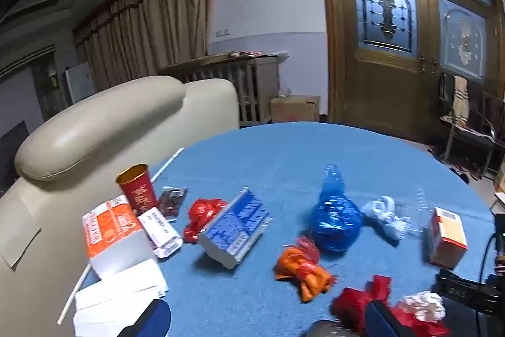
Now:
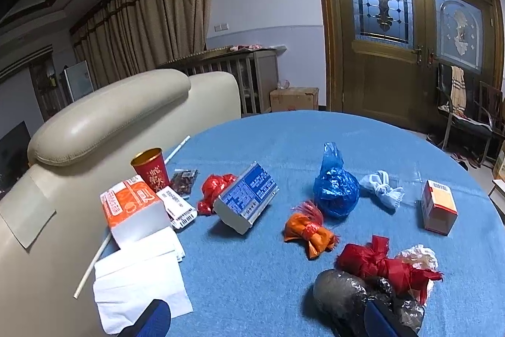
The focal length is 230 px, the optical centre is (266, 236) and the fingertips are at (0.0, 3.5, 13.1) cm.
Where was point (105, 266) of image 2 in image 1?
[85, 298]
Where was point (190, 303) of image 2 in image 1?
out of view
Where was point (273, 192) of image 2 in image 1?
[266, 222]
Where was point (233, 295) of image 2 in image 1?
out of view
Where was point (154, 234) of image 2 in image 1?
[135, 266]
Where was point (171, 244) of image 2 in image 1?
[152, 279]
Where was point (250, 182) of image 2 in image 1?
[238, 212]
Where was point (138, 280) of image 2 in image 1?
[117, 317]
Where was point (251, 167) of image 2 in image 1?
[241, 194]
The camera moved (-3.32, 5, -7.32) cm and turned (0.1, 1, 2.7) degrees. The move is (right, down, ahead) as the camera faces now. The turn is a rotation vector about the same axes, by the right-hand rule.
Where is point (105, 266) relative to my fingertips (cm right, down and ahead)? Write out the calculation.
Same point in image 1: (85, 298)
Lens distortion: too large to triangulate
Estimated depth: about 25.6 cm
Right of the camera: about -22.0 cm
Down from the camera: about 4.2 cm
From the fingertips = (right, down, depth) - fingertips = (-22.0, 4.2, 25.6) - (0.0, 3.5, 13.1) = (-22.0, 0.7, 12.5) cm
Is that point where the fingertips would close? no
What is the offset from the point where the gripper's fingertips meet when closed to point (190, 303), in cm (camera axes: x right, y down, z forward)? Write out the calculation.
Same point in image 1: out of view, so can't triangulate
Estimated depth: about 24.7 cm
Right of the camera: about -8.8 cm
Down from the camera: about 7.8 cm
From the fingertips = (right, down, depth) - fingertips = (-8.8, 7.8, 24.7) - (0.0, 3.5, 13.1) = (-8.8, 4.3, 11.6) cm
Is that point where the fingertips would close? no
